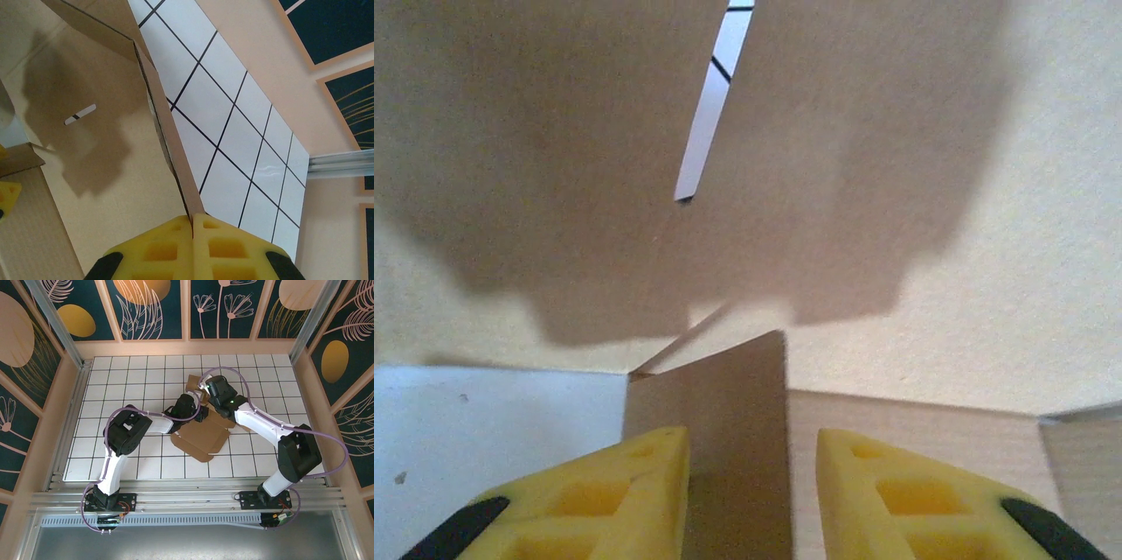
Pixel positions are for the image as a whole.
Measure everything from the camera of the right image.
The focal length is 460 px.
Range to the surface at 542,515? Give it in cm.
6.1 centimeters.
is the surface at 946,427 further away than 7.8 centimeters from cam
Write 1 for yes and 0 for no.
1
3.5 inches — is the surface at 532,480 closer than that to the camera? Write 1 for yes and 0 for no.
1
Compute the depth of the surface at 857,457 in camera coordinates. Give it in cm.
7.7 centimeters.
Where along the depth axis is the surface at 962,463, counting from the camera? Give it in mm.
156 millimeters.
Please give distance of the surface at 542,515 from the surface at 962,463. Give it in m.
0.142 meters.
